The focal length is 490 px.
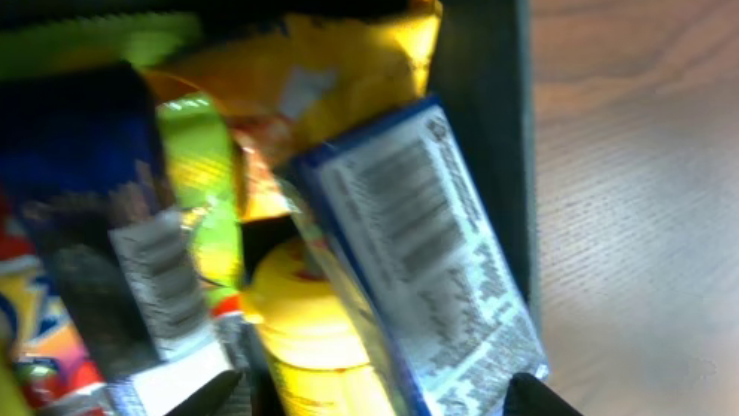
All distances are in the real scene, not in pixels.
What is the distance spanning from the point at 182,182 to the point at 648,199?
27.6cm

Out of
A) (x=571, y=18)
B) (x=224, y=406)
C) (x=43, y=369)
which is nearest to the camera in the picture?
(x=224, y=406)

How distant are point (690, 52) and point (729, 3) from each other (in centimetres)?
4.4

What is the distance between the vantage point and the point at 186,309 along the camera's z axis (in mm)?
104

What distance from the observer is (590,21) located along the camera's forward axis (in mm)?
226

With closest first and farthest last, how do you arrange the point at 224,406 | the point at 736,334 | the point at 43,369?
1. the point at 224,406
2. the point at 43,369
3. the point at 736,334

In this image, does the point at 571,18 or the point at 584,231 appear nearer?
the point at 571,18

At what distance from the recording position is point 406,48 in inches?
4.60

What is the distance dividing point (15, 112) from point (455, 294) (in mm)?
93

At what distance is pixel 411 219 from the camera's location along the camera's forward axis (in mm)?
100

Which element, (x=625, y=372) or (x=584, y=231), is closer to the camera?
(x=584, y=231)

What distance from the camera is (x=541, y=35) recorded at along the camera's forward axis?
212 mm

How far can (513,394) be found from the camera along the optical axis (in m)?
0.09

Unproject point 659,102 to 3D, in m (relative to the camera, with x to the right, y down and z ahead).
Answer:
(0.164, -0.060, 0.272)

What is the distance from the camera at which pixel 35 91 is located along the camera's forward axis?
0.09m

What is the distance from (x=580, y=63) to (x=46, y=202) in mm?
223

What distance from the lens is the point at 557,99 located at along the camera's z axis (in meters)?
0.23

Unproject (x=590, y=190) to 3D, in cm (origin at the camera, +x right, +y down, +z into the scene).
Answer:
(11.8, -0.9, 25.7)

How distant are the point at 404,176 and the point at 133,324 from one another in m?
0.06

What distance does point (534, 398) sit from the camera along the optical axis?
0.257 ft

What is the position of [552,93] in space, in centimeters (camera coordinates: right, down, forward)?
(8.4, -5.3, 22.4)

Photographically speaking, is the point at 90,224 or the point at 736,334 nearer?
the point at 90,224

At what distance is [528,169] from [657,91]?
21.0 cm
